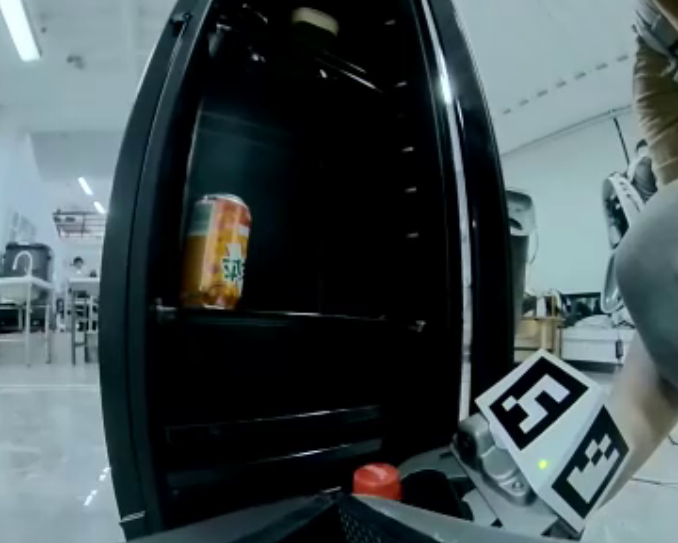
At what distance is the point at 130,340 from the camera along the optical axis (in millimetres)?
157

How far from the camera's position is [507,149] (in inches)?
127.69

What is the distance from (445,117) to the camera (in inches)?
16.25

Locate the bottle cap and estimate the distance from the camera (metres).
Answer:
(377, 481), 0.136 metres

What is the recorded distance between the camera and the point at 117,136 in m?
2.997

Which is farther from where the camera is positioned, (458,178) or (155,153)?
(458,178)

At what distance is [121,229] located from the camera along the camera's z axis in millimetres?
171

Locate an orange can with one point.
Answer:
(215, 253)

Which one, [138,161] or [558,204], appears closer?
[138,161]

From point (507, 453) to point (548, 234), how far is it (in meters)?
3.565

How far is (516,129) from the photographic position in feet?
10.091

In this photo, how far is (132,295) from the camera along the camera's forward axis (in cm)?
16.5

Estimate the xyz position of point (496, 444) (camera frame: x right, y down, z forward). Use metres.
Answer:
(0.106, 0.107, 0.148)

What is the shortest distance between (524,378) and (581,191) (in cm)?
357.2

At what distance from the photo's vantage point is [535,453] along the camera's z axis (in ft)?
0.374

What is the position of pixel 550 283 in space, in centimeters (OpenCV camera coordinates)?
(232.8, 1.8, 275.2)

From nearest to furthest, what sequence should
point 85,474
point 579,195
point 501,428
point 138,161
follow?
point 501,428
point 138,161
point 85,474
point 579,195

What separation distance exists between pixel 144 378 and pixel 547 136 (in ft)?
13.367

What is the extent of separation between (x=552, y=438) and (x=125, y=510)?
0.931ft

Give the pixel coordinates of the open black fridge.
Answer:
[300, 148]
